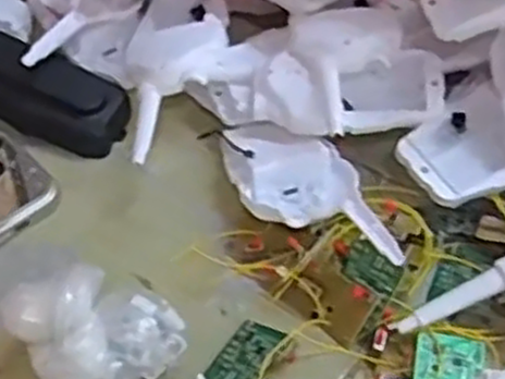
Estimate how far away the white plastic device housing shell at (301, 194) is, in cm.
45.8
